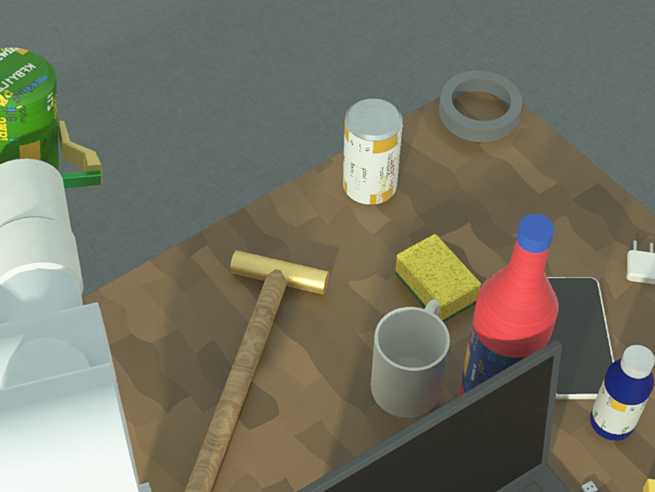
The camera sees the bottle at (x=623, y=394) at a depth of 1.127 m.
The camera sees the phone at (x=580, y=337) at a depth of 1.264 m.
Between point (x=17, y=448) and the bottle at (x=623, y=394), the distance is 0.694 m.
The range from the camera to point (x=324, y=133) is 2.363 m.
From the camera's viewpoint, the farther of point (x=17, y=448) and the hammer at (x=249, y=353) is the hammer at (x=249, y=353).
The extra depth of point (x=137, y=83) over point (x=21, y=84) is 1.532 m.
The depth of point (x=67, y=91) is 2.429 m.
